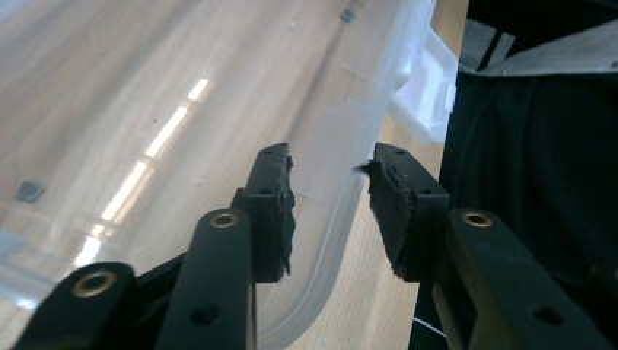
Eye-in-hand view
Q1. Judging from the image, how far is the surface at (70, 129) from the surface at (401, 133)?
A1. ~231 mm

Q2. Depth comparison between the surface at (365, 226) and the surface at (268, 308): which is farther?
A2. The surface at (365, 226)

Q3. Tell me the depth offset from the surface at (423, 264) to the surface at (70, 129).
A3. ~113 mm

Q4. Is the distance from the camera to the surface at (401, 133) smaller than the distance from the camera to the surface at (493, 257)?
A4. No

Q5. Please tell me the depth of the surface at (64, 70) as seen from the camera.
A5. ~212 mm

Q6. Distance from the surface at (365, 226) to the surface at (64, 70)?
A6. ~229 mm

